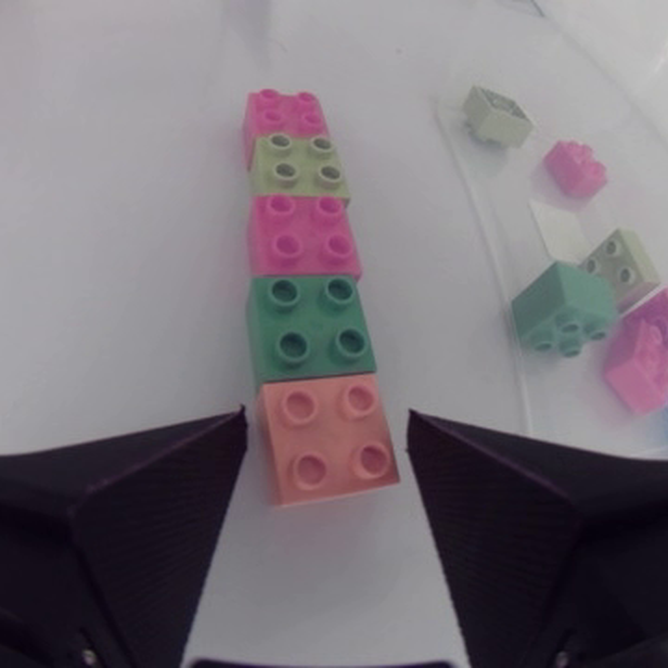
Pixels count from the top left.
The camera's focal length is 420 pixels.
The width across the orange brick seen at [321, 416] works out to 31 millimeters.
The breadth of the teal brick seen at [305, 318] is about 32 millimeters.
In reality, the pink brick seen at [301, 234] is 32 millimeters wide.
